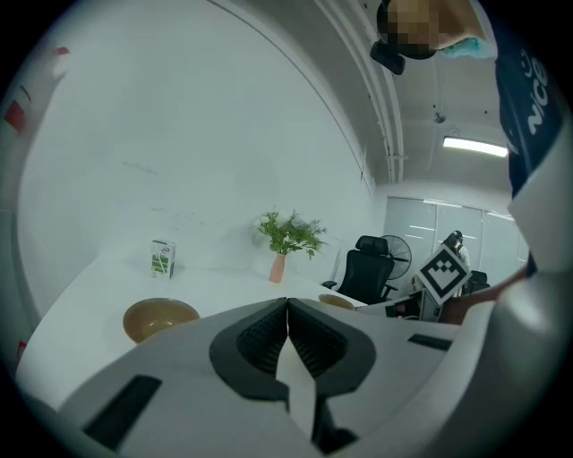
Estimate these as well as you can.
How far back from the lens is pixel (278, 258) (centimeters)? 58.2 cm
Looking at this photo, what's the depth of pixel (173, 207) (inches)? 14.8 in
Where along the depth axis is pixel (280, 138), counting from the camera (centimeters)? 64.6 cm
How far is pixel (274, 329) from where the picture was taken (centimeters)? 7.8 cm
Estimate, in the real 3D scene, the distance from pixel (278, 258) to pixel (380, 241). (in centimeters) 127.6 cm
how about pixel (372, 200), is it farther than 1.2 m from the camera yep
